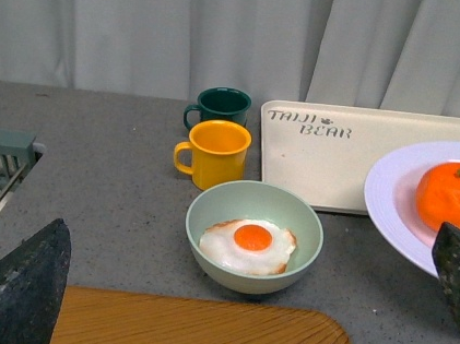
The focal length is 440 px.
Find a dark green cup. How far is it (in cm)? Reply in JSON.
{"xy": [216, 103], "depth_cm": 64.5}
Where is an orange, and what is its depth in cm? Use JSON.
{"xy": [455, 192], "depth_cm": 44.0}
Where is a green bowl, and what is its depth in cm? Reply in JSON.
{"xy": [238, 199], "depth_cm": 48.3}
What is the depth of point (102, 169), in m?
0.588
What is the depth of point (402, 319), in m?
0.411
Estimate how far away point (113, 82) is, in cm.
76.9
